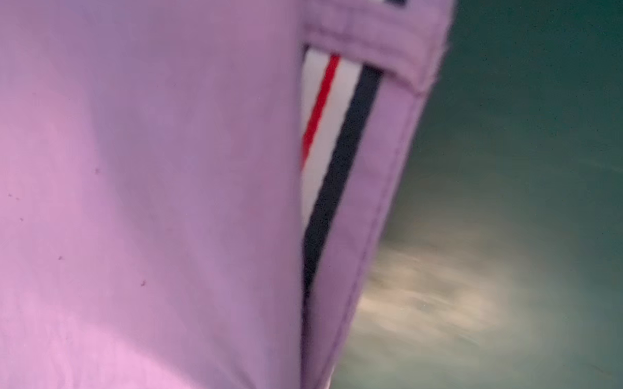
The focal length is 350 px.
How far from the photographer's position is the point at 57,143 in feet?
0.369

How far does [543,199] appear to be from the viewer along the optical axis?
0.356 feet

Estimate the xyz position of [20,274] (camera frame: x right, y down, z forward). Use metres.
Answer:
(-0.108, 0.028, 0.123)

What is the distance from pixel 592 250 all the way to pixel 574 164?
0.090 ft

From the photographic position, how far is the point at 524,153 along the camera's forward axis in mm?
105

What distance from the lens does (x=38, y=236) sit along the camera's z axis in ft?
0.392

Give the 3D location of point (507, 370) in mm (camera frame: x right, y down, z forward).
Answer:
(70, 59, 129)

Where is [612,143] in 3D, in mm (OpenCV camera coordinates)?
(84, -13, 101)

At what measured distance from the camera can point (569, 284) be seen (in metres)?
0.116

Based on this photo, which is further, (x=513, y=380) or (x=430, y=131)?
(x=513, y=380)

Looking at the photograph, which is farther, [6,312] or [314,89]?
[6,312]

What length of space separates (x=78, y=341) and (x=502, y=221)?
0.506ft

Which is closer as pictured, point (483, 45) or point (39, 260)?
point (483, 45)

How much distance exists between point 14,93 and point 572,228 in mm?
184

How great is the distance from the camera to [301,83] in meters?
0.098

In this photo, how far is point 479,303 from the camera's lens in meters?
0.122

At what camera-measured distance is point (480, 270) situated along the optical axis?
0.118 meters

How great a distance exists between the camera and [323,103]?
9.9cm

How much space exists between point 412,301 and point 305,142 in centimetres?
6.6

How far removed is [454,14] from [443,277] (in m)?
0.076

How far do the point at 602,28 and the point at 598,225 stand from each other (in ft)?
0.172
